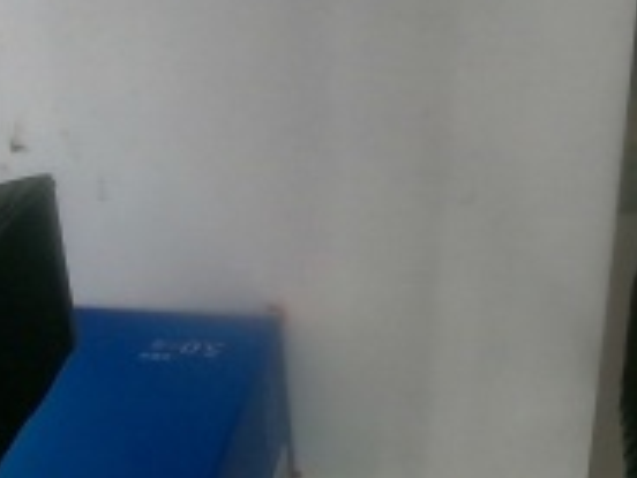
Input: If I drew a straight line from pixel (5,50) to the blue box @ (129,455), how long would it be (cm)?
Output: 17.2 cm
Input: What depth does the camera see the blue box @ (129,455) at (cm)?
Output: 27.6 cm
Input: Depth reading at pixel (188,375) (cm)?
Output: 31.4 cm
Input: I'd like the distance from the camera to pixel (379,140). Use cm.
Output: 30.3 cm
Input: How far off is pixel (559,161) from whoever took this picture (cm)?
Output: 29.4 cm
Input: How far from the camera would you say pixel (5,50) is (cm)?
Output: 31.5 cm
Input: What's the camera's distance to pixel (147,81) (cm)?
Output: 31.0 cm
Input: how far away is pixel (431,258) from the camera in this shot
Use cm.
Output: 32.3 cm
